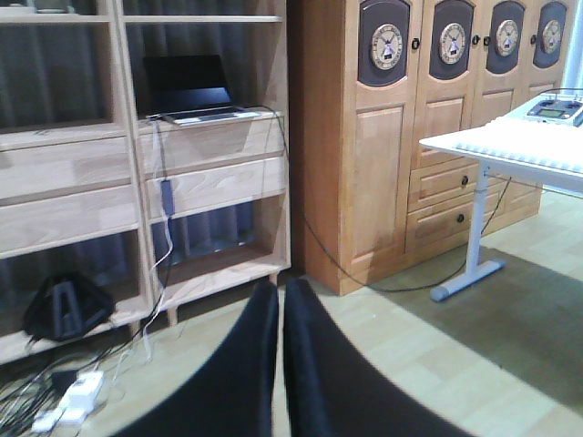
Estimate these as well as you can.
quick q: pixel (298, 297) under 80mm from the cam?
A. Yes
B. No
B

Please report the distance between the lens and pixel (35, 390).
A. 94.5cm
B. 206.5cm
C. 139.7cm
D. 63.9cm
C

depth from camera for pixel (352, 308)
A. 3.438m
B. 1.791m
B

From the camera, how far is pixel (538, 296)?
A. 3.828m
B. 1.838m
B

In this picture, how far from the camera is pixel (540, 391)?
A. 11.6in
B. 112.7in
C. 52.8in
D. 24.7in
C

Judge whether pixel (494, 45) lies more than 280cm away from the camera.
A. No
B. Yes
A

